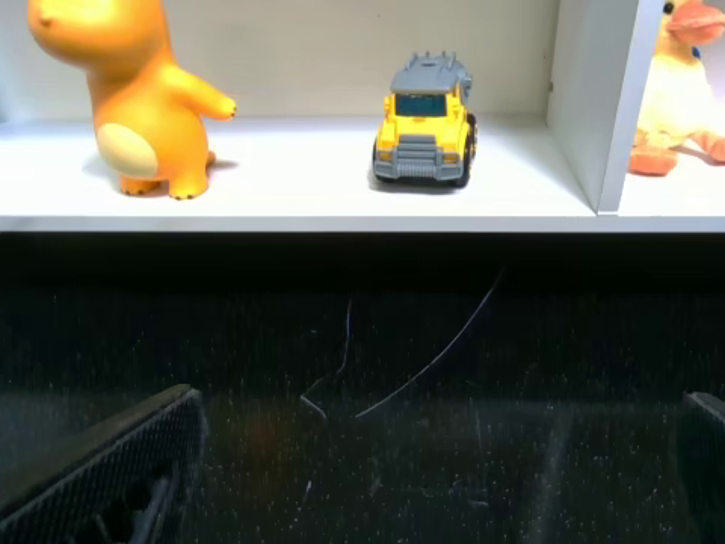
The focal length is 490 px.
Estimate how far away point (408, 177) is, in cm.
34.2
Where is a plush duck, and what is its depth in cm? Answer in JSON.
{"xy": [677, 115], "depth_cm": 34.4}
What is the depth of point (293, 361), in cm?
33.4
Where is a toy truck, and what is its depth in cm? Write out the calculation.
Pixel: (425, 145)
Endpoints: (423, 177), (431, 56)
Size in pixels = sqrt((431 - 423)**2 + (177 - 56)**2) = 121 px
True size ~ 7.9 cm
Depth = focal length * true size / size in pixels = 490 * 7.9 / 121 = 32.0 cm
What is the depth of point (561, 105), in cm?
38.7
